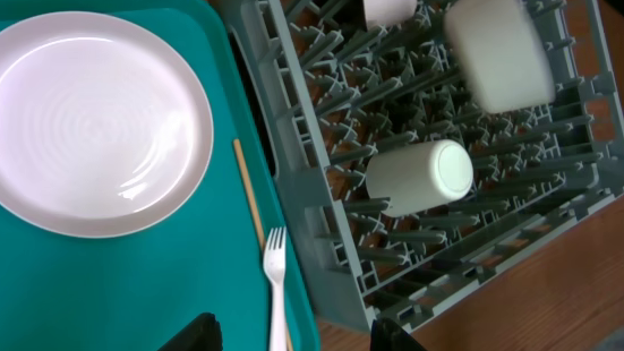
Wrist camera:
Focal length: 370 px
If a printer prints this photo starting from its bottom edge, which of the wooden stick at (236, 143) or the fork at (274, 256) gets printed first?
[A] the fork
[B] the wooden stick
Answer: A
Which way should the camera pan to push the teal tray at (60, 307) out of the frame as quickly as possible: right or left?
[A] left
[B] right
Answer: B
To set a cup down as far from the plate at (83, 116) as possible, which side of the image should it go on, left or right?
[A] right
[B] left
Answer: A
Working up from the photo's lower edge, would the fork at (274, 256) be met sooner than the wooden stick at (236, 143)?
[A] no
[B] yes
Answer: B
